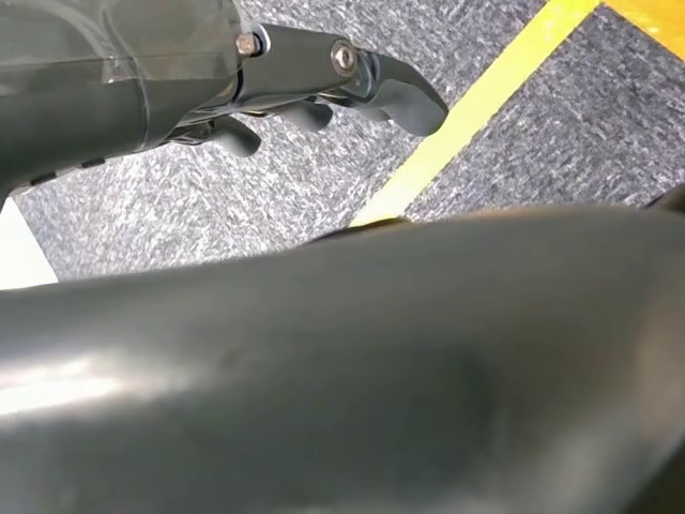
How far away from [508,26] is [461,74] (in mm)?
48

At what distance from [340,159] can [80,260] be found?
0.46 m

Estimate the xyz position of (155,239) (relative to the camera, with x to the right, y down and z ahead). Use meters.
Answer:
(-0.244, -0.023, 0.585)

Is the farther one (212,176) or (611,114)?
(212,176)

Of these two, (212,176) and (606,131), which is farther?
(212,176)

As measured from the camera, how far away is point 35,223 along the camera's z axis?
28.28 inches

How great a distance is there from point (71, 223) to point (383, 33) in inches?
21.09

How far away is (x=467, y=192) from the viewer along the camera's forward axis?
0.41 m

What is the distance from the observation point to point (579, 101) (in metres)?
0.36

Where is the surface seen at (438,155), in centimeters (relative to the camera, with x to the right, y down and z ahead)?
(8.3, -8.9, 41.6)

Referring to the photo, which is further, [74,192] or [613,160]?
[74,192]

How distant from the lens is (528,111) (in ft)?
1.25

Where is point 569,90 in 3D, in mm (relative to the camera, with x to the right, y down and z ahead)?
(171, -126, 368)

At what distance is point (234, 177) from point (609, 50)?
0.36m

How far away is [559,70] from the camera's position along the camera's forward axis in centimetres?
37.0

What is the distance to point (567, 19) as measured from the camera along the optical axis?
36.5 cm

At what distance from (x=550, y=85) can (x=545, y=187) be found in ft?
0.26

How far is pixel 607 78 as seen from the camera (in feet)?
1.17

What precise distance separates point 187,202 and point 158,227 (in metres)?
0.06

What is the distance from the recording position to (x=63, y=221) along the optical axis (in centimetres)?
67.9

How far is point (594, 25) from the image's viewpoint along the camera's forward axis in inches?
14.09
